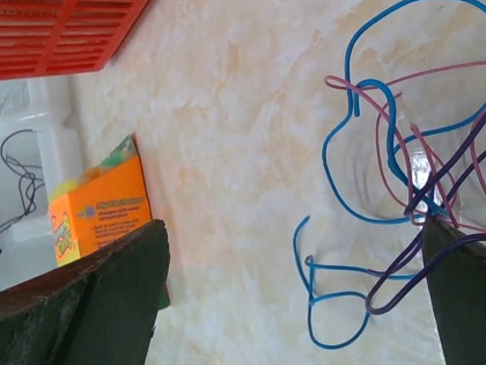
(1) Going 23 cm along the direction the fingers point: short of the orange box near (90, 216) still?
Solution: no
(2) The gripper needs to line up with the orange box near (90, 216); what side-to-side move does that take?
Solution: left 17.5 cm
